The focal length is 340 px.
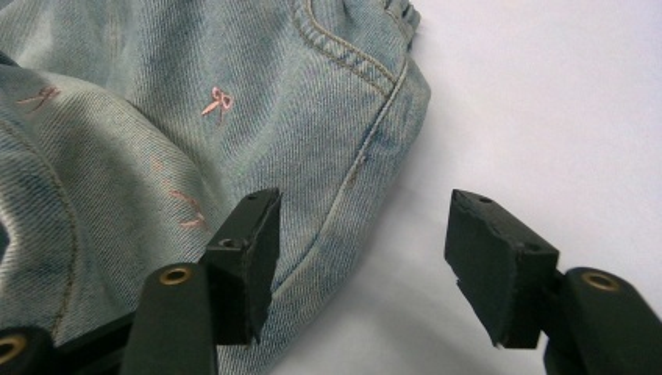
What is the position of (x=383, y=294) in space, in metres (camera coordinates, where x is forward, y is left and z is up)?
(0.130, -0.020, -0.041)

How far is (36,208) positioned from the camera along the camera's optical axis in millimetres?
97

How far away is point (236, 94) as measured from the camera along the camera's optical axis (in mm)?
151

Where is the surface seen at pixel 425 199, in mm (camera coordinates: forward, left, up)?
(150, -42, -5)

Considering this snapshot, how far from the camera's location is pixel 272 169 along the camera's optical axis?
0.137 m

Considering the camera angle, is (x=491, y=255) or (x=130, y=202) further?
(x=130, y=202)

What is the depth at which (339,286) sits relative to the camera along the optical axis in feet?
0.439

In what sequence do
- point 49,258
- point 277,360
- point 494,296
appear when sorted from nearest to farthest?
1. point 494,296
2. point 49,258
3. point 277,360

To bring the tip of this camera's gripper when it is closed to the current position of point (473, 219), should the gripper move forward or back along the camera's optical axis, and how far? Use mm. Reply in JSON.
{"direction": "back", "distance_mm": 27}

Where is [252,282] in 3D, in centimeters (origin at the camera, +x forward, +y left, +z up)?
(6.9, 1.6, -1.9)

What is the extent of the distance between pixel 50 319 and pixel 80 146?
0.249 ft

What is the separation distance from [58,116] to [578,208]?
217 millimetres

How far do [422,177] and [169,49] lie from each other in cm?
13.0

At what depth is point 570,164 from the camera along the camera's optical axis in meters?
0.152

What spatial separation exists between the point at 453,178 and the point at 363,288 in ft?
0.213

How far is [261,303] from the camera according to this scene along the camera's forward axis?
7.6 cm

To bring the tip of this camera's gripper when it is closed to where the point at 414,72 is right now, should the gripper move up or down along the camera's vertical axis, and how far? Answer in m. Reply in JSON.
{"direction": "up", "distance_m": 0.056}

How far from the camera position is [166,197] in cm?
12.9

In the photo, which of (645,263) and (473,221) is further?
(645,263)

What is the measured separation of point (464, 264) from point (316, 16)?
0.392ft

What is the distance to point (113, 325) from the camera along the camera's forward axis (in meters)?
0.060

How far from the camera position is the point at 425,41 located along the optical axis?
0.206 metres

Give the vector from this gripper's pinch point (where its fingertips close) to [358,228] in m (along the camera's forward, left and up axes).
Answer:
(0.027, -0.002, -0.010)

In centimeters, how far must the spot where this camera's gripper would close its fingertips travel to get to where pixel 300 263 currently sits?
3.4

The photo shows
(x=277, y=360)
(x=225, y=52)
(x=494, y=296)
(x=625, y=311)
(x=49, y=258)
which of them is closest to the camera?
(x=625, y=311)

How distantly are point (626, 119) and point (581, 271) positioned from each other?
0.144m

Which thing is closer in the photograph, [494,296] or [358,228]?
[494,296]
